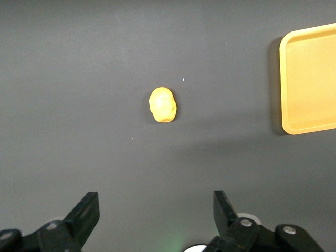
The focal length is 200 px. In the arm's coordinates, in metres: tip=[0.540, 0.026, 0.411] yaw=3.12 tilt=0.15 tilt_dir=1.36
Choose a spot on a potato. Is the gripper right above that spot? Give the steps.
Potato: at (163, 105)
Spot straight below the gripper: (169, 119)
Error right in the image ~ -0.014 m
Error up in the image ~ 0.037 m
Image right, in the arm's axes = (cos(yaw), sin(yaw)) = (cos(3.12), sin(3.12)) = (-1.000, 0.022)
Image up, in the arm's axes = (-sin(yaw), cos(yaw)) = (-0.022, -1.000)
Move = error right * image right + error up * image up = -0.014 * (-1.000, 0.022) + 0.037 * (-0.022, -1.000) = (0.013, -0.037) m
Target = tip + move = (0.540, 0.026) + (0.013, -0.037) = (0.553, -0.011) m
Distance to move = sqrt(0.013**2 + (-0.037)**2) = 0.039 m
Lined up (within 0.02 m)? 0.039 >= 0.02, so no
